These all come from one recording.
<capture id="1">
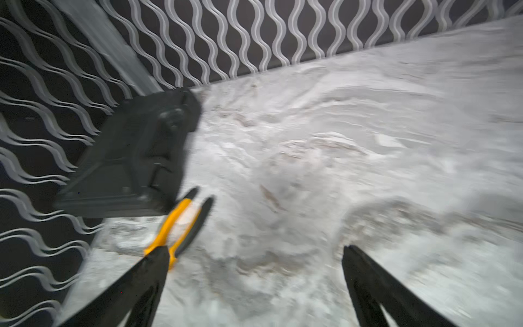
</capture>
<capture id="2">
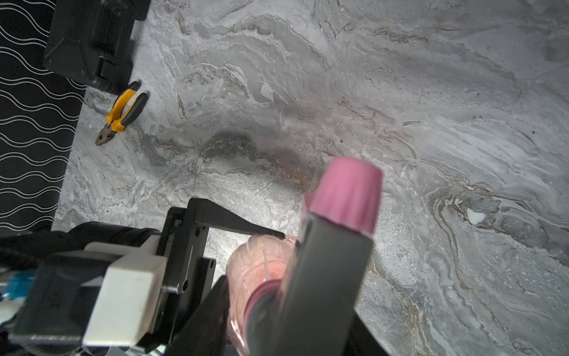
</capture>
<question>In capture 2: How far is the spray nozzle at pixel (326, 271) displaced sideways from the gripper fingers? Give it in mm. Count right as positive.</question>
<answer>+12</answer>
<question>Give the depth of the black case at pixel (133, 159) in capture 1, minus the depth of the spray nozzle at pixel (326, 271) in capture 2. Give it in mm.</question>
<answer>238</answer>
